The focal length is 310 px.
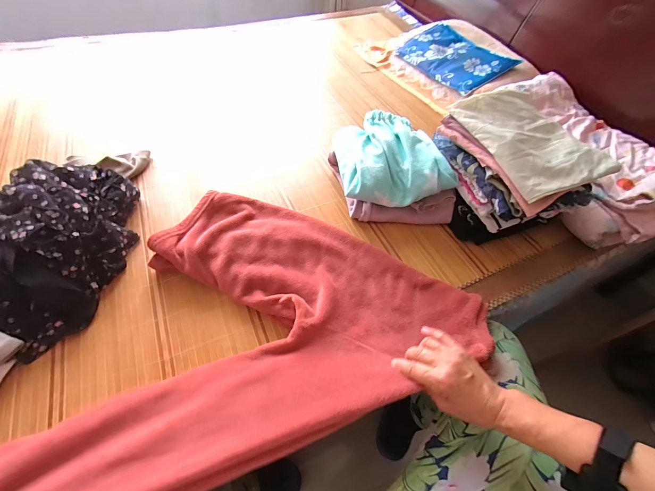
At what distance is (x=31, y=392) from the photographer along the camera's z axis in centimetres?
46.4

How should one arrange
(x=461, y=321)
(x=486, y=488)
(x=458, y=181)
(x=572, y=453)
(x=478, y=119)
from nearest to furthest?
(x=572, y=453)
(x=486, y=488)
(x=461, y=321)
(x=478, y=119)
(x=458, y=181)

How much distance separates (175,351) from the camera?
51.4 centimetres

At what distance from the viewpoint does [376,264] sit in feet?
2.012

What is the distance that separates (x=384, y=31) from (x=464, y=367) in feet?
4.492

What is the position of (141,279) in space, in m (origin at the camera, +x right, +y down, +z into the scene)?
(-0.355, 0.064, 0.587)

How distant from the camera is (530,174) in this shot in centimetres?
53.4

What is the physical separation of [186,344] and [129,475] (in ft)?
0.701

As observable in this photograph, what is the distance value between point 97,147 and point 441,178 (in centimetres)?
86.6

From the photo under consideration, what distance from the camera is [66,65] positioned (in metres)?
1.111

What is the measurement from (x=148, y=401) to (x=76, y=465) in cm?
8.1

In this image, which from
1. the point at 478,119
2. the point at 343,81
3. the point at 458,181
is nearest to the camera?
the point at 478,119

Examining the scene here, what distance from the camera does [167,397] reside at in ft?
1.275

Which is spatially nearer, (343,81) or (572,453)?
(572,453)

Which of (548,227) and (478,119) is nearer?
(478,119)

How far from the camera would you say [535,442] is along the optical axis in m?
0.348

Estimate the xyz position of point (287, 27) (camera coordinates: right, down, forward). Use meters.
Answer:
(-0.185, -1.005, 1.421)

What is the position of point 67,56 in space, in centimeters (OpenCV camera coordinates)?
(-97.1, -70.7, 115.1)

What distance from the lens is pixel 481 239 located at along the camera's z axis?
0.679 m

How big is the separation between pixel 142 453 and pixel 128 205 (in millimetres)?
513

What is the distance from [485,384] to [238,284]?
0.409 m

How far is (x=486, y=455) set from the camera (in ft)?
1.346

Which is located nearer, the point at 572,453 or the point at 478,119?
the point at 572,453
